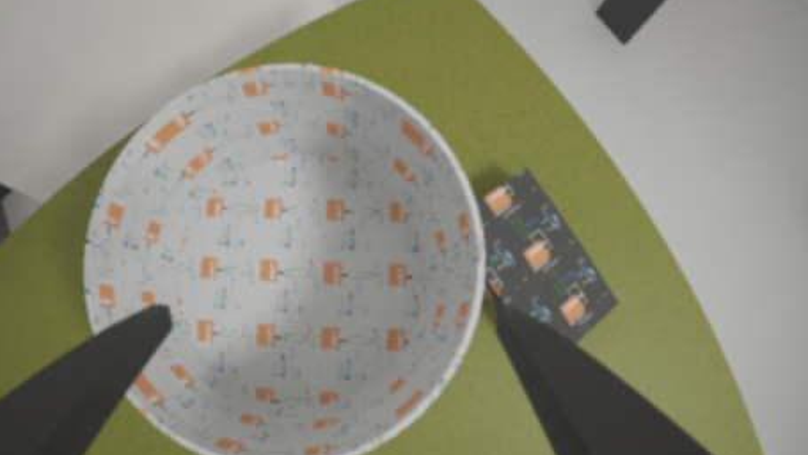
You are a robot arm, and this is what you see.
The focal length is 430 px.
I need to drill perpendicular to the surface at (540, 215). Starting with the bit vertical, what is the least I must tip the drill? 0°
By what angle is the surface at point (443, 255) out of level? 83°
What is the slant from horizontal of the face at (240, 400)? 81°
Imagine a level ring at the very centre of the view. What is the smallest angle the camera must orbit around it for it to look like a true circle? 14°
